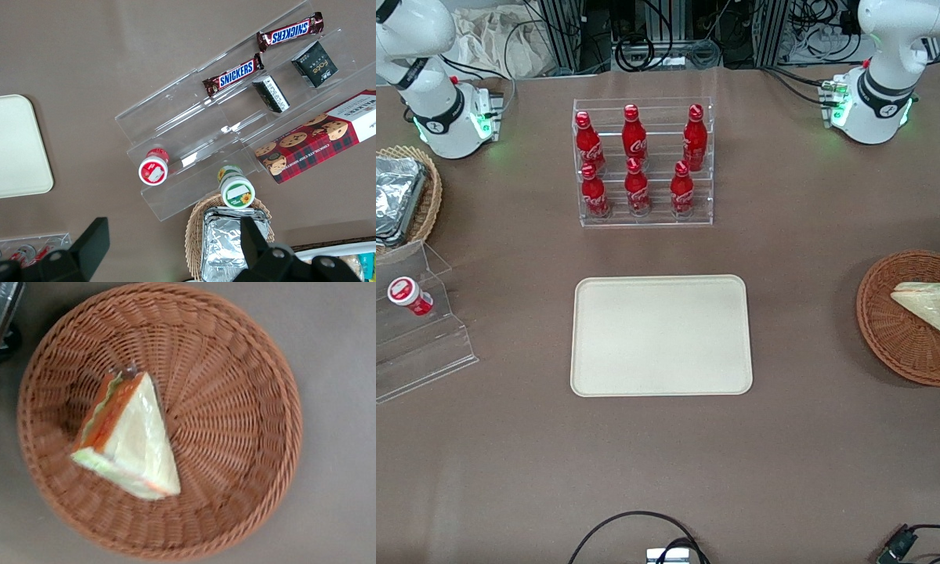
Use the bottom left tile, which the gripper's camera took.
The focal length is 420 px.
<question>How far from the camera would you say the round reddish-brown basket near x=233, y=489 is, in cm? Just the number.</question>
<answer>48.0</answer>
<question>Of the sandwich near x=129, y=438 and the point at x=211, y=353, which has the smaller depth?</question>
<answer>sandwich near x=129, y=438</answer>
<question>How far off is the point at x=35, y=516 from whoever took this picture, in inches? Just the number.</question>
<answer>20.7</answer>
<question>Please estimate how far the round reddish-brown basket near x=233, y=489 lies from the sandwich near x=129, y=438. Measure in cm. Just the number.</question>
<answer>15.5</answer>
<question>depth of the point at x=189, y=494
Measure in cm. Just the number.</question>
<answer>48.6</answer>
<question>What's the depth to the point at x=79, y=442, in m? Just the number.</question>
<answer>0.374</answer>
